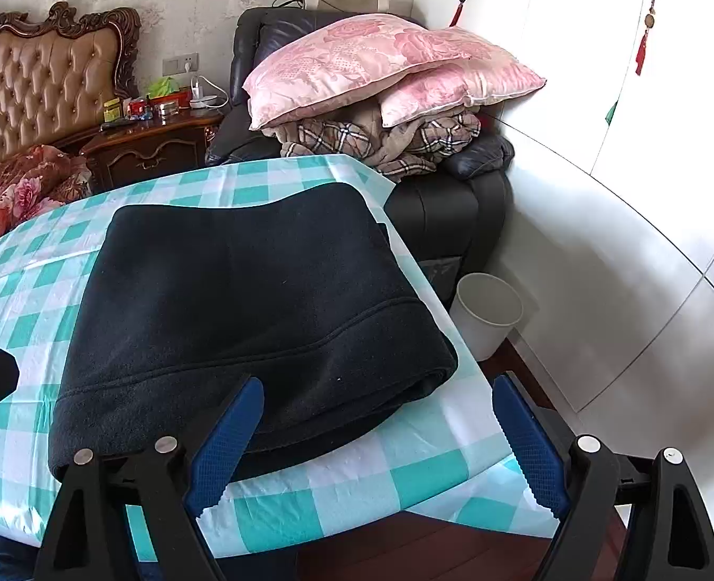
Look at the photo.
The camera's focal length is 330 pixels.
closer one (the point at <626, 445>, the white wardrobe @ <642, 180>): white wardrobe @ <642, 180>
